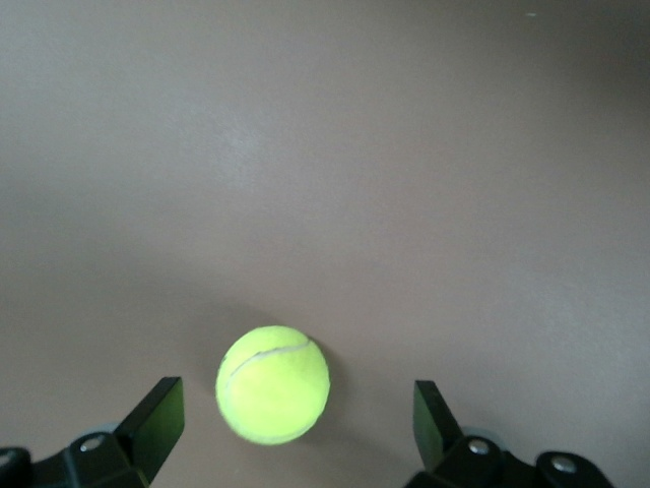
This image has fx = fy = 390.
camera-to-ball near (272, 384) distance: 0.212 m
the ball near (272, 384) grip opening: 0.067 m
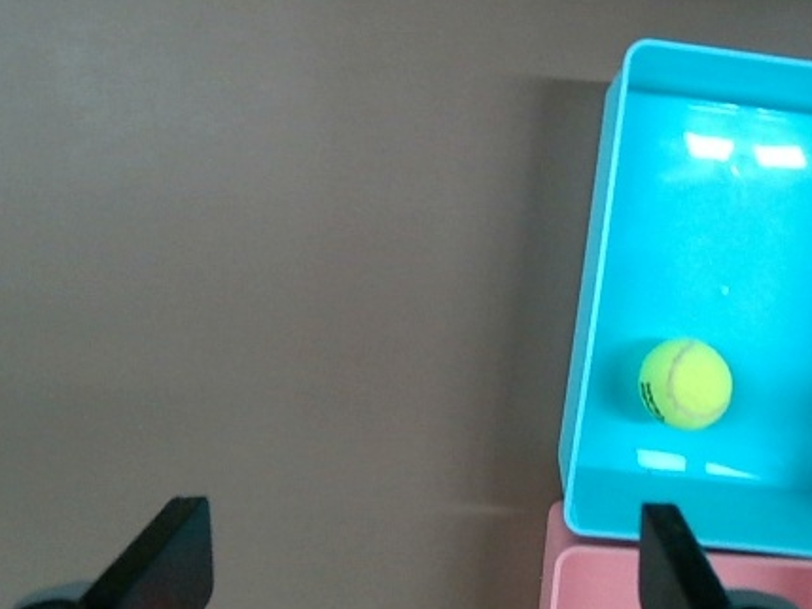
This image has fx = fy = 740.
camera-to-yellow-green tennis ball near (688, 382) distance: 0.509 m
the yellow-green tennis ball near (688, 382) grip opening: 0.066 m
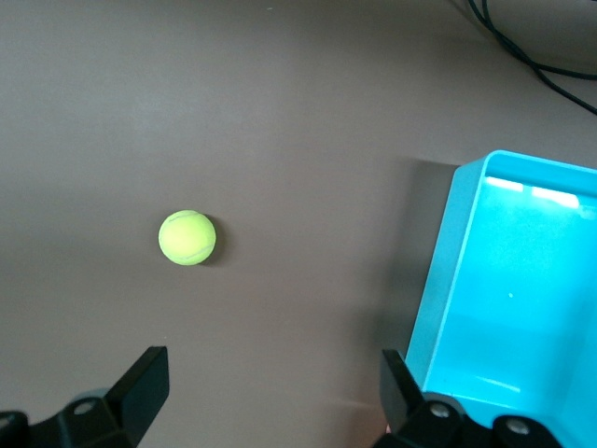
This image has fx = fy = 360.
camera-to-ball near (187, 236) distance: 0.415 m
